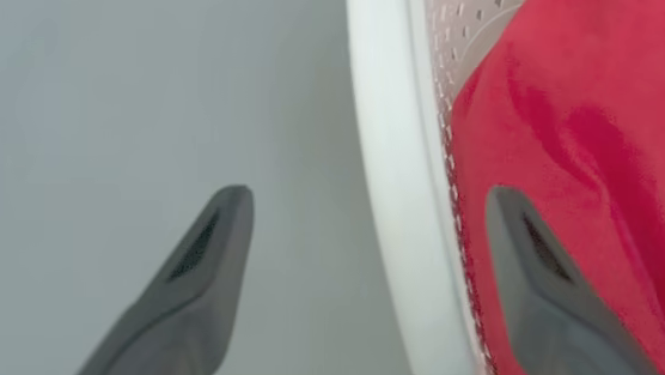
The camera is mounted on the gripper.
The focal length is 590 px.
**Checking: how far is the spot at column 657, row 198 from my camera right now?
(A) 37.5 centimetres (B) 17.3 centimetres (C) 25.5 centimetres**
(B)

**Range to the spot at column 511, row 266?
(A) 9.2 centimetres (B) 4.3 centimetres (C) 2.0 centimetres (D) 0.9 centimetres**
(A)

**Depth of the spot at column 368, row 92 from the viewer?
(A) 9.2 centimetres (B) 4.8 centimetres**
(A)

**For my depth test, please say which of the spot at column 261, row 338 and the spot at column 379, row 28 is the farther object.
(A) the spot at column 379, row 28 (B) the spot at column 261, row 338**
(B)

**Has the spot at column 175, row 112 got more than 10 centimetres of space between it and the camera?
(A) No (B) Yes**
(B)

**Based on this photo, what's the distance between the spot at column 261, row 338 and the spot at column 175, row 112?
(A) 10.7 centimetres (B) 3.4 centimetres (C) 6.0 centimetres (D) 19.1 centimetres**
(A)

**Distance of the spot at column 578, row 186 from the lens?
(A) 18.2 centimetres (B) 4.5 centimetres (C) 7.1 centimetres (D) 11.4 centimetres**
(A)

